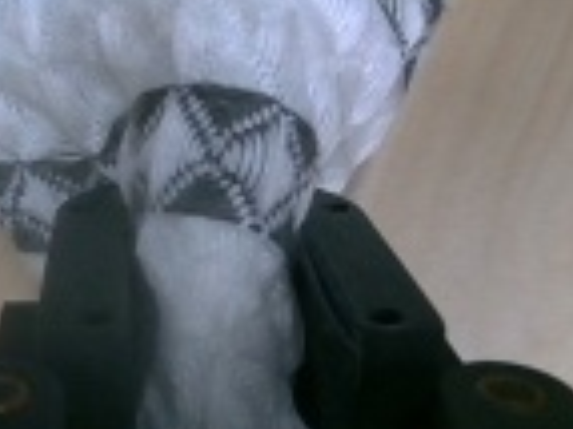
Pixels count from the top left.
From the viewpoint of this photo, pixel (562, 410) is 71 mm away.
The scene depth at pixel (170, 406) is 71 mm.
Going straight from pixel (562, 410) to pixel (170, 406) covers 30 mm.
The scene depth at pixel (202, 26) is 76 mm.
Relative to the camera, pixel (334, 262) sits at a depth of 80 mm.
Pixel (2, 34) is at a depth of 80 mm.
Pixel (70, 234) sits 78 mm from the camera.
In this image, the depth of pixel (298, 354) is roughly 79 mm.
